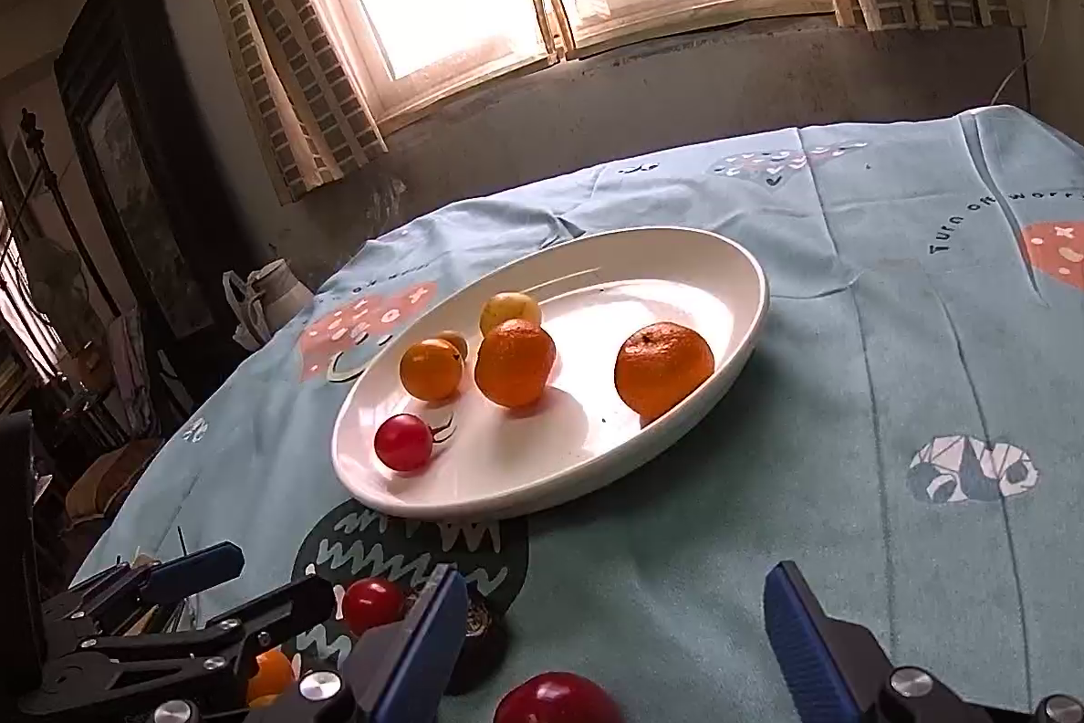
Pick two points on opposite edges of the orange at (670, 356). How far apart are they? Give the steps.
Physical span ≈ 4.3 cm
Edges: (620, 396), (698, 334)
Span in the image = sqrt((698 - 620)^2 + (396 - 334)^2) = 100 px
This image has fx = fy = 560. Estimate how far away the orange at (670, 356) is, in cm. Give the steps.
Depth = focal length * physical span / span in the image = 560 * 4.3 / 100 = 24.1 cm
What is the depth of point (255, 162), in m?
1.21
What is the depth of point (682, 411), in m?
0.21
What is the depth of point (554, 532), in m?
0.22
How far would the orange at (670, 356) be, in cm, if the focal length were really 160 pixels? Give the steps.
Depth = focal length * physical span / span in the image = 160 * 4.3 / 100 = 6.9 cm
